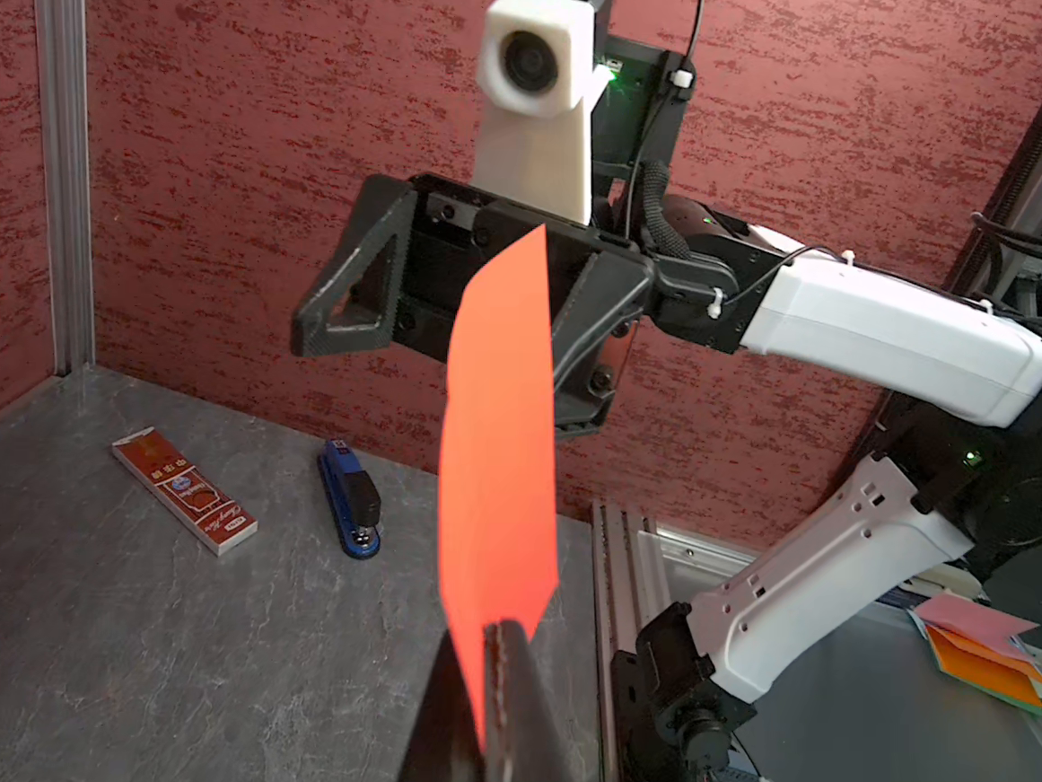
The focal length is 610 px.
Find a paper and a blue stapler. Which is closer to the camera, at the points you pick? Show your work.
Paper: pixel (988, 626), depth: about 75.9 cm
Blue stapler: pixel (354, 499), depth: about 65.5 cm
Compare the depths: 65.5 < 75.9
Closer to the camera: blue stapler
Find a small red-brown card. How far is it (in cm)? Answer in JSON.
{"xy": [211, 514], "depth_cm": 64.3}
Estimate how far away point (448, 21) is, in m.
0.63
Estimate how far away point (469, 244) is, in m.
0.25
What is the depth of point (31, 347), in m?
0.76
